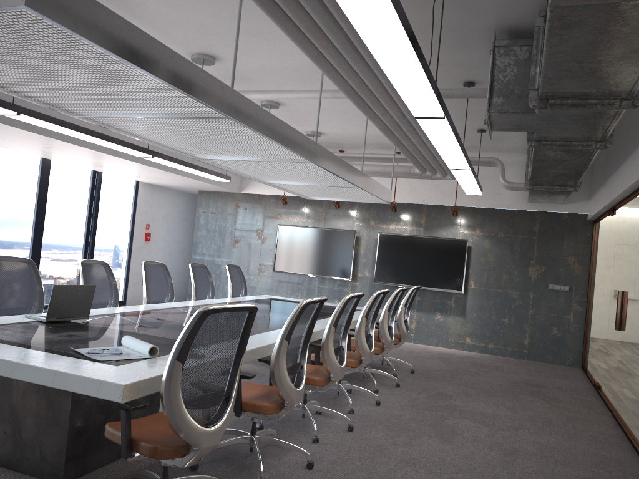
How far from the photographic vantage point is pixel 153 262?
6.60m

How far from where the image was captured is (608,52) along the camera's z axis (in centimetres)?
298

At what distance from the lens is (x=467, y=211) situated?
9839 mm

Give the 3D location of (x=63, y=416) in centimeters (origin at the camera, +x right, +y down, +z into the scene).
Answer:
(-145, 100, 313)

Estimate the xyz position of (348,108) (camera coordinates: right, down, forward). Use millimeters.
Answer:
(375, -1692, 7160)

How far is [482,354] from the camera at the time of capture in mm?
9490

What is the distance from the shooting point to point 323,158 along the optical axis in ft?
17.8

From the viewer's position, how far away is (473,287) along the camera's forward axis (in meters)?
9.72

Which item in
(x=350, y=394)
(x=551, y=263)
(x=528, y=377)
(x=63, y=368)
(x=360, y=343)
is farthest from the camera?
(x=551, y=263)

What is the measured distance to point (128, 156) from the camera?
26.7 feet

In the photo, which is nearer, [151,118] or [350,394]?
[151,118]

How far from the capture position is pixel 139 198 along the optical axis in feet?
37.0

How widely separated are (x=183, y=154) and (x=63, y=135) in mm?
2417

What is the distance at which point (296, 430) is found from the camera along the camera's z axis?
176 inches

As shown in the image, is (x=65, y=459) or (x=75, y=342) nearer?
(x=65, y=459)

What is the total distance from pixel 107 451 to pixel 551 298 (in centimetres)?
785

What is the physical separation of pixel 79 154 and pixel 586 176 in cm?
802

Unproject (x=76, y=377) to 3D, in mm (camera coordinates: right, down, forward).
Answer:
(-1167, 660, 2656)

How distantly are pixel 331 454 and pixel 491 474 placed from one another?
45.1 inches

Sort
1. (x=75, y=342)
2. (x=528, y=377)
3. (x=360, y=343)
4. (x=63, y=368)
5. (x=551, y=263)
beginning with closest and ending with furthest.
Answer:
(x=63, y=368) → (x=75, y=342) → (x=360, y=343) → (x=528, y=377) → (x=551, y=263)

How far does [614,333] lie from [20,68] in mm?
6502

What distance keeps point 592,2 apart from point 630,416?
429cm

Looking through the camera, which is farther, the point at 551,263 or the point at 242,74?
the point at 551,263
